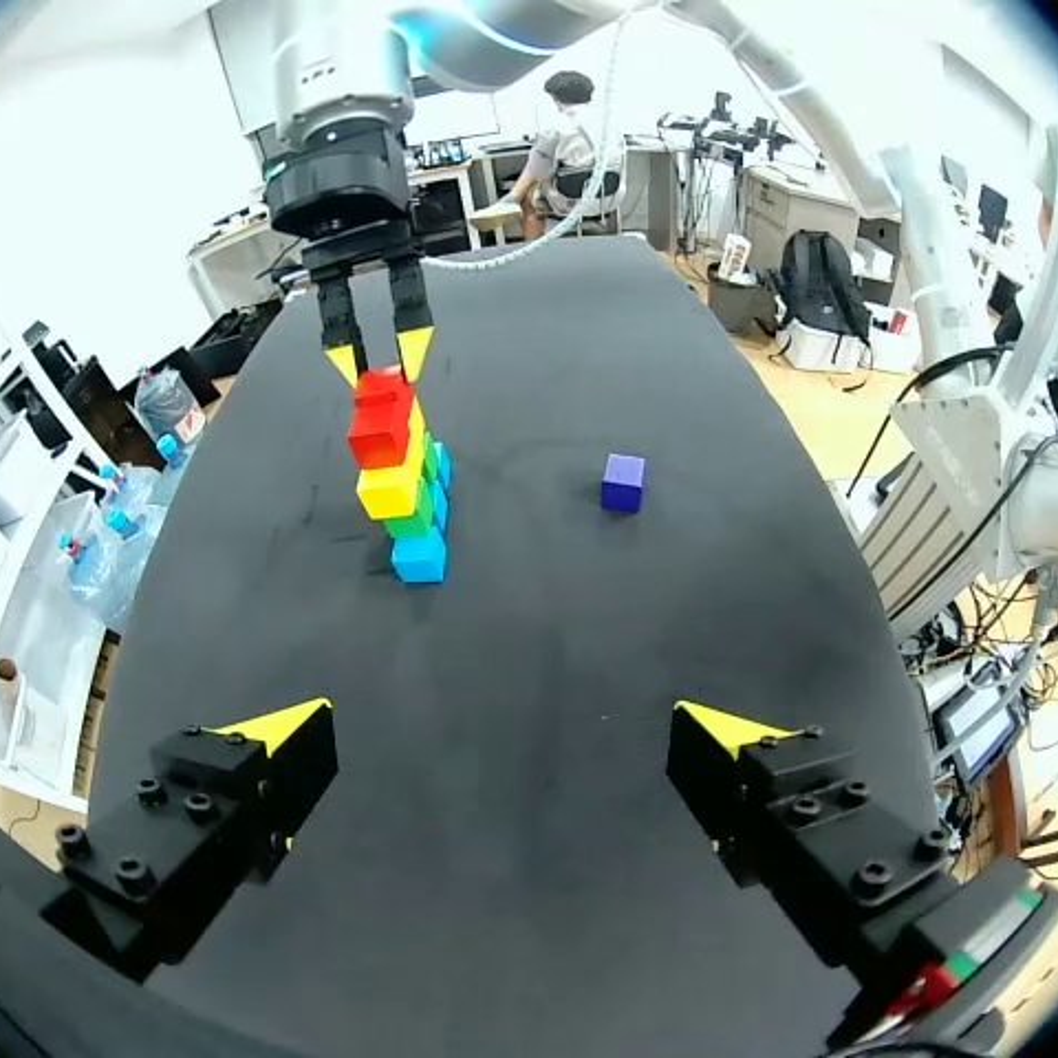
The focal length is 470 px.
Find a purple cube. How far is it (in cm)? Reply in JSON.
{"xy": [622, 486], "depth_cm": 33.1}
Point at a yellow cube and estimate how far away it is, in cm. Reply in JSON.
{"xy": [386, 490], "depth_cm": 28.2}
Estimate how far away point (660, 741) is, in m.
0.25
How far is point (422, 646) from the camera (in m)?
0.31
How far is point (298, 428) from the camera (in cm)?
48.2
